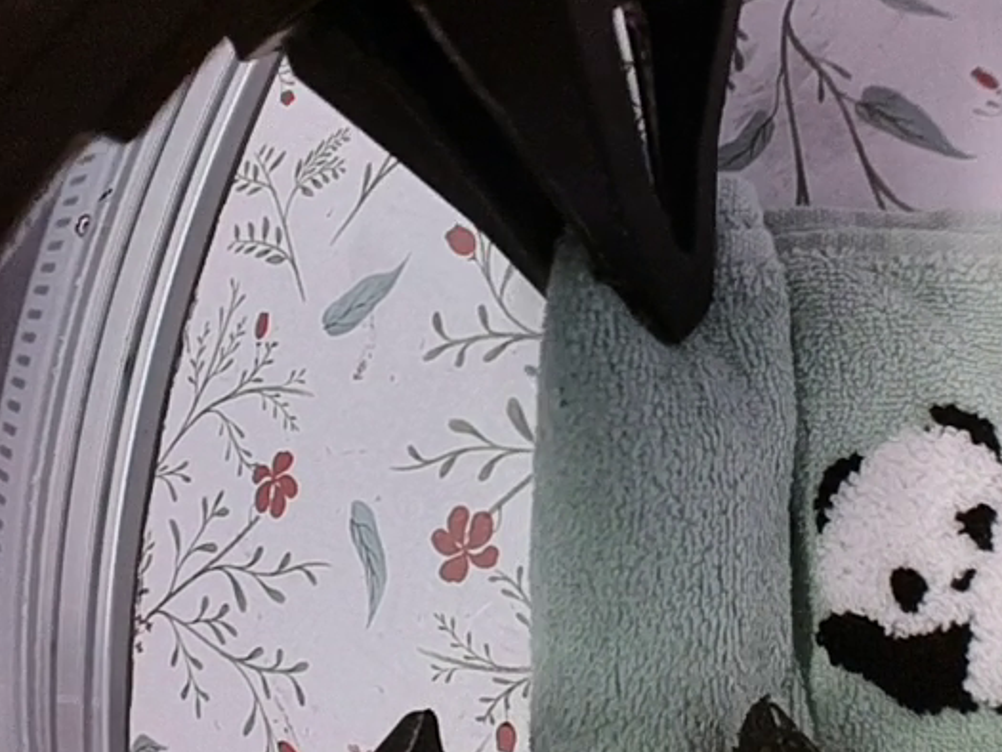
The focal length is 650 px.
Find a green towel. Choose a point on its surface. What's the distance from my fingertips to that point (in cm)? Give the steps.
Where the fingertips would meet: pixel (592, 738), depth ~ 9.3 cm
Green towel: pixel (663, 459), depth ~ 10.3 cm
Forward = object depth - fingertip depth = 10.3 - 9.3 = 1.0 cm
Right of the fingertips ~ 1.1 cm
Down from the fingertips ~ -4.4 cm
Distance = sqrt(forward**2 + right**2 + down**2) = sqrt(1.0**2 + 1.1**2 + (-4.4)**2) = 4.6 cm
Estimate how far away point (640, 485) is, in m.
0.102
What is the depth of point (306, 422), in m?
0.170
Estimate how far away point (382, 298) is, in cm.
17.0
